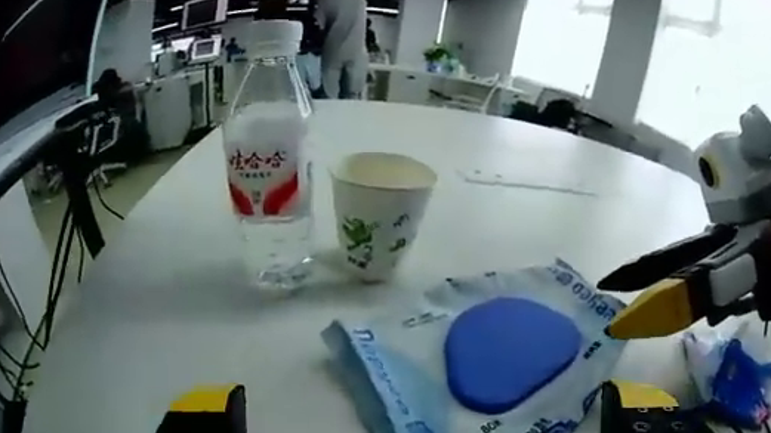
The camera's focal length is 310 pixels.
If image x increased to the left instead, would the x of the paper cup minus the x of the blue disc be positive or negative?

positive

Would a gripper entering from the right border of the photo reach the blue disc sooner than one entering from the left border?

yes

